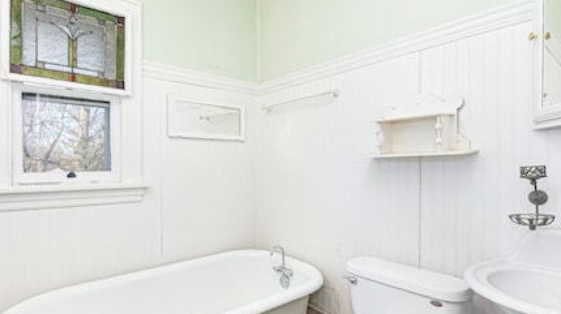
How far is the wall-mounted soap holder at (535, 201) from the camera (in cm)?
138.1
